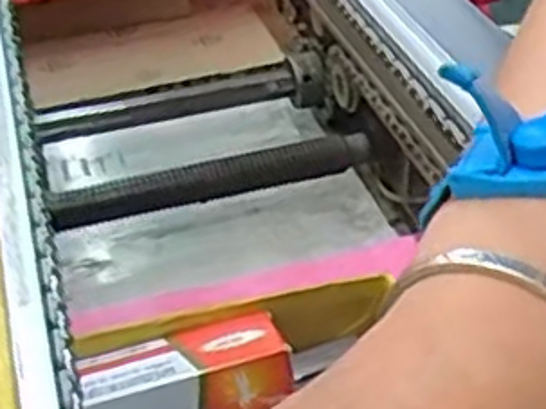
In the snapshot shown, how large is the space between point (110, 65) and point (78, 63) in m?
0.021

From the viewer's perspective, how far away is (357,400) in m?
0.196

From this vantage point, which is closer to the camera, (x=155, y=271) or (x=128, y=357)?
(x=128, y=357)

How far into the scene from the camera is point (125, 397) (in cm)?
37.7

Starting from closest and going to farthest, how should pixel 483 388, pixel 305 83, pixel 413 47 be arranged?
1. pixel 483 388
2. pixel 413 47
3. pixel 305 83

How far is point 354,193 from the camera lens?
1.828ft

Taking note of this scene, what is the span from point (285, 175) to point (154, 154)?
11.2 cm

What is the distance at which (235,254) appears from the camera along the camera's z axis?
20.50 inches

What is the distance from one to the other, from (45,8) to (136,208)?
0.242m

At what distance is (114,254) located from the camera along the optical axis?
53.3 centimetres

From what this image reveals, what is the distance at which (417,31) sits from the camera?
469 millimetres

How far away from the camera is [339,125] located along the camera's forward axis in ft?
2.008

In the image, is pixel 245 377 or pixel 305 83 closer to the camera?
pixel 245 377

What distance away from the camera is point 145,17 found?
732 mm

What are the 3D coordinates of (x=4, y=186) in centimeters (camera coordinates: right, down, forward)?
(-9.5, -0.7, 38.3)

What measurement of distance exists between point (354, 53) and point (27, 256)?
0.223m

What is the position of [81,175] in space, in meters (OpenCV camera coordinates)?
(-0.109, -0.017, 0.609)

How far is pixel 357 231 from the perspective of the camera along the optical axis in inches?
21.07

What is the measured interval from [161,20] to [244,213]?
0.235 metres

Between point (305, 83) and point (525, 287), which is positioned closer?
point (525, 287)

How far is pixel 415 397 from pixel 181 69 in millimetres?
497

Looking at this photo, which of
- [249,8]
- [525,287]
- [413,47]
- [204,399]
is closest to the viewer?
[525,287]

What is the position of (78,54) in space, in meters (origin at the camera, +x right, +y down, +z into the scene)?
(-0.128, -0.099, 0.697)
